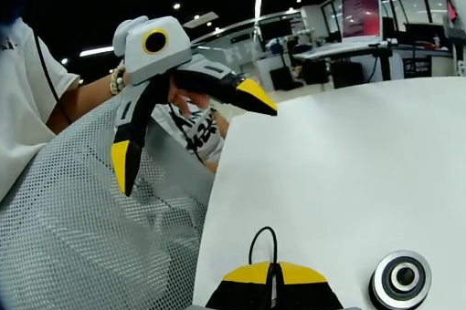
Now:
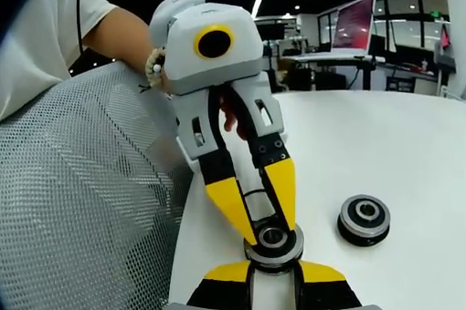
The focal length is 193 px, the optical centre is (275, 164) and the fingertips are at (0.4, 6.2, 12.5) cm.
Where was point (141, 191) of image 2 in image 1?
[148, 250]
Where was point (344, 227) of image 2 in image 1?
[377, 300]
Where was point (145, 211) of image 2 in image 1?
[156, 271]
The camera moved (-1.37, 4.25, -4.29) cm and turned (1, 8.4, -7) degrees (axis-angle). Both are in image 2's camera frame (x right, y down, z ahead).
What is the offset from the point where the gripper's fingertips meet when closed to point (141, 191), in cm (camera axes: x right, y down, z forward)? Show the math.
Same point in image 1: (148, 250)
Lens distortion: too large to triangulate
Estimated depth ≈ 16.0 cm
Right of the camera ≈ -13.6 cm
Down from the camera ≈ 2.7 cm
From the fingertips = (right, down, depth) − fingertips = (-13.6, 2.7, 16.0) − (0.4, 6.2, 12.5) = (-14.0, -3.5, 3.5) cm
Would closing now pinch that exact spot? no
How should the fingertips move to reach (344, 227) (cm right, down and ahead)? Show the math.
Same point in image 1: (377, 300)
Lens distortion: too large to triangulate
Estimated depth ≈ 13.2 cm
Right of the camera ≈ 5.2 cm
Down from the camera ≈ 4.7 cm
From the fingertips = (right, down, depth) − fingertips = (5.2, 4.7, 13.2) − (0.4, 6.2, 12.5) = (4.8, -1.5, 0.7) cm
Would closing now pinch that exact spot? maybe
